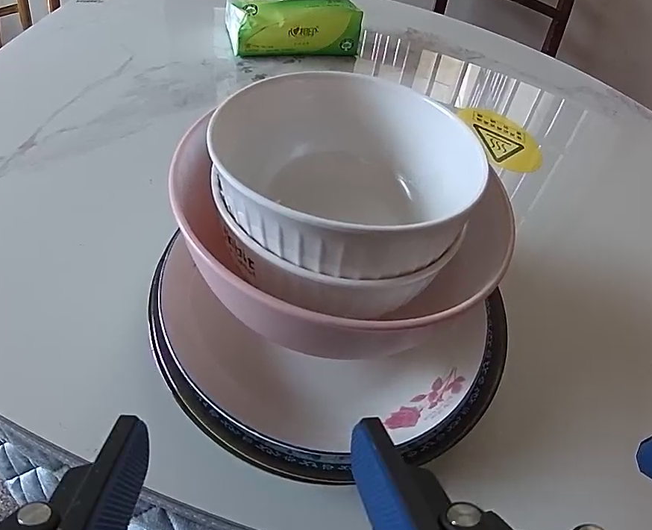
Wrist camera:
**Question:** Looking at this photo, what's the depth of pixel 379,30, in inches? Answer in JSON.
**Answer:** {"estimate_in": 21.4}

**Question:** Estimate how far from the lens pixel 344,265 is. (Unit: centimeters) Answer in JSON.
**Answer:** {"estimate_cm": 16.0}

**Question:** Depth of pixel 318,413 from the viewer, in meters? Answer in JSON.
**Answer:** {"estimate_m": 0.213}

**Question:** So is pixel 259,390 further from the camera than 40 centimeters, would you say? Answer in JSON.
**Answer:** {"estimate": false}

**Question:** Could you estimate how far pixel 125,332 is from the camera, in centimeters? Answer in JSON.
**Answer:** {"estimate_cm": 24.1}

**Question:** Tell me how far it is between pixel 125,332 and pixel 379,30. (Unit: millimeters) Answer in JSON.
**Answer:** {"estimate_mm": 499}

